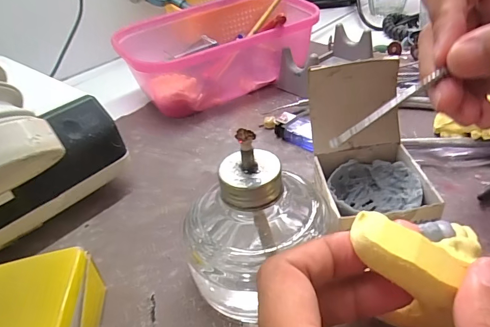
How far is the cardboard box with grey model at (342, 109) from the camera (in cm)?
20.4
